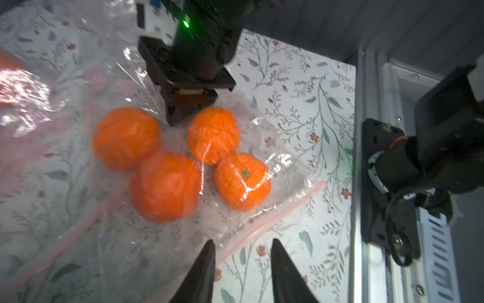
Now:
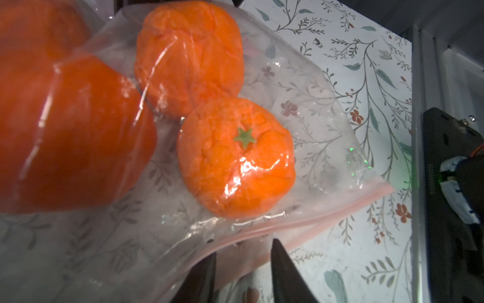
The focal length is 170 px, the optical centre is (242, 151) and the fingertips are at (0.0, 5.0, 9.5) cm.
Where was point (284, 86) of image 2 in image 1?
[265, 128]
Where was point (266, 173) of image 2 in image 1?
[255, 189]
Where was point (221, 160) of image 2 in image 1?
[236, 185]
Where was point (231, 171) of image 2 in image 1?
[241, 189]
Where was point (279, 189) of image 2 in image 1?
[263, 196]
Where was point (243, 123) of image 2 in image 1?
[244, 167]
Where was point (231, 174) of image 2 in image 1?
[241, 191]
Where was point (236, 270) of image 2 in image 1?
[250, 237]
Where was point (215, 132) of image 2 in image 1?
[232, 173]
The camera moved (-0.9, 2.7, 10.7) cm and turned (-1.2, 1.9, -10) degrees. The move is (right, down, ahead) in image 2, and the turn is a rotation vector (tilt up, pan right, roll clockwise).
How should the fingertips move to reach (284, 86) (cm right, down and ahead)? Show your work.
In image 1: (265, 128)
Lens distortion: small
With the camera's turn undone = (265, 128) rotated by (1.2, -1.9, 10) degrees = (263, 128)
Disparity in y = 128 - 86 = 42 px
Pixels from centre = 128 - 151 = -23 px
Depth = (focal length × move down - pixels from centre × move ahead) / disparity = (170 × 2.7 - (-23) × 10.7) / 42 = (459 - (-246.1)) / 42 = 705.1 / 42 = 16.8 cm
Right of the camera ≈ 4.2 cm
Down from the camera ≈ -5.9 cm
Offset = (right, down, depth) - fingertips = (4.2, -5.9, 16.8) - (0.0, 5.0, 9.5) = (4.2, -10.9, 7.3) cm
Would closing now pinch that exact spot? no
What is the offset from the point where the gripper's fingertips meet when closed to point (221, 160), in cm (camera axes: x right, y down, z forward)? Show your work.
In image 1: (236, 185)
Lens distortion: small, but non-square pixels can throw off triangulation
Depth by eye ≈ 8.1 cm
Right of the camera = (x - centre x) × depth / focal length = (221 - 242) × 8.1 / 170 = -1.0 cm
Down from the camera = (y - centre y) × depth / focal length = (160 - 151) × 8.1 / 170 = 0.4 cm
Offset = (right, down, depth) - fingertips = (-1.0, 0.4, 8.1) - (0.0, 5.0, 9.5) = (-1.0, -4.6, -1.4) cm
Would closing now pinch that exact spot? no
